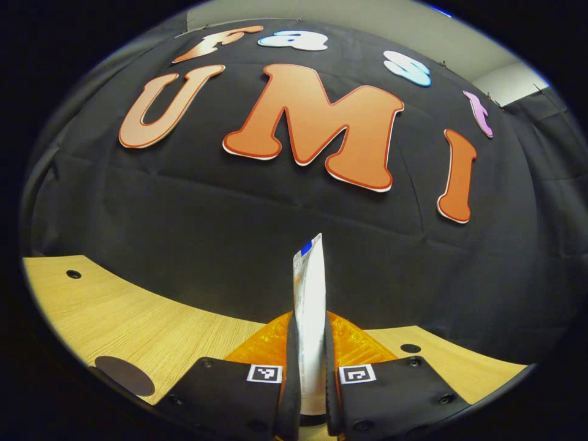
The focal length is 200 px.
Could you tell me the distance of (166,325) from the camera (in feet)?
0.97

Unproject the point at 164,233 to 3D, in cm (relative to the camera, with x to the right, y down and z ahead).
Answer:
(-29.5, 3.2, 37.4)

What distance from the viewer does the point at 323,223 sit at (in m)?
0.40

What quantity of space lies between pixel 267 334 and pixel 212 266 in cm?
34.0

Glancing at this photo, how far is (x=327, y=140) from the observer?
0.39m

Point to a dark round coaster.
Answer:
(124, 375)

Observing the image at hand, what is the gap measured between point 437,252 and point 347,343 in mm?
518

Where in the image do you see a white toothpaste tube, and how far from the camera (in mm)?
[309, 288], 123 mm

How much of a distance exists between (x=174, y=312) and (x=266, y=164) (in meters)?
0.45

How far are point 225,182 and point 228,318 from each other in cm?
36.7

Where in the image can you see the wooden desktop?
(135,318)

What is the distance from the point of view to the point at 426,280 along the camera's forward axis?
0.44 meters

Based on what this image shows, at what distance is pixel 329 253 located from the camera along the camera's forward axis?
403 mm

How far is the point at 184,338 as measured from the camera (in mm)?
277

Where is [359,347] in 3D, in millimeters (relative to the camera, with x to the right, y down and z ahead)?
(31, 73, 75)

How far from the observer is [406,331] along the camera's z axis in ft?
1.47

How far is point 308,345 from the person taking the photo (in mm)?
89
